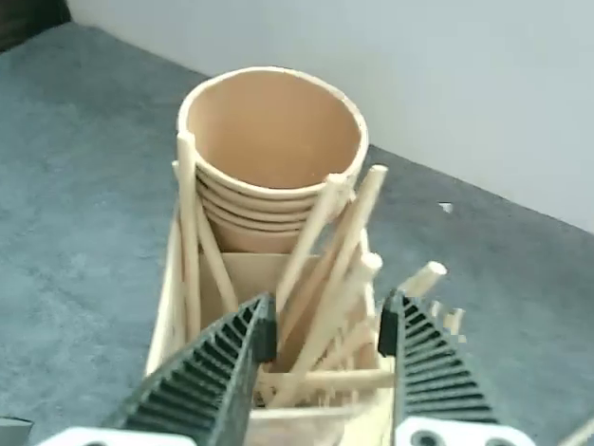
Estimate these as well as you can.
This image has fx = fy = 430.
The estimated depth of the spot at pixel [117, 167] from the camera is forty-two centimetres.
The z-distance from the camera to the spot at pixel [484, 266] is thirty-five centimetres.
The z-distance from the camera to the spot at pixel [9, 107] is forty-eight centimetres.
